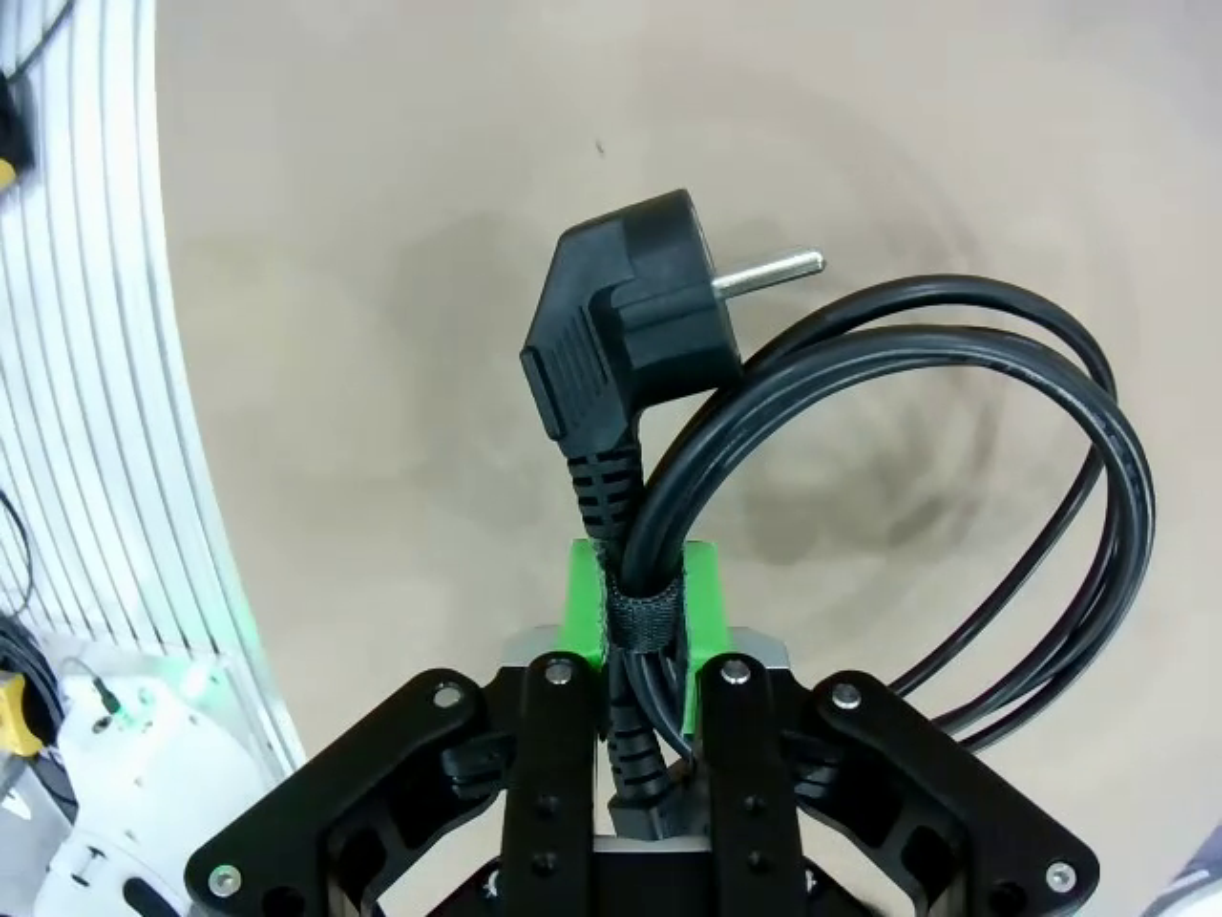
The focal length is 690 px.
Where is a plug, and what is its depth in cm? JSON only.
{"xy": [631, 335], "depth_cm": 11.7}
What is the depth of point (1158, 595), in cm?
22.1
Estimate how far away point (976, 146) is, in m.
0.160
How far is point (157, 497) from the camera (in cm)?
39.9
